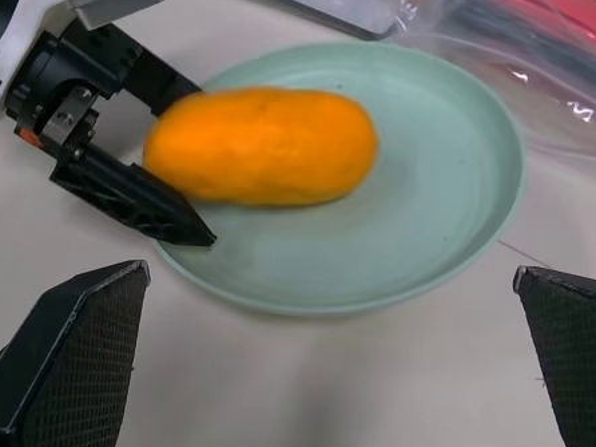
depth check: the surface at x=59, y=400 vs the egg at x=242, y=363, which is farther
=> I don't see an egg.
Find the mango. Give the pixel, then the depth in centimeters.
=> x=262, y=146, 24 centimeters
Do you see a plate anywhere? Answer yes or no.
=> yes
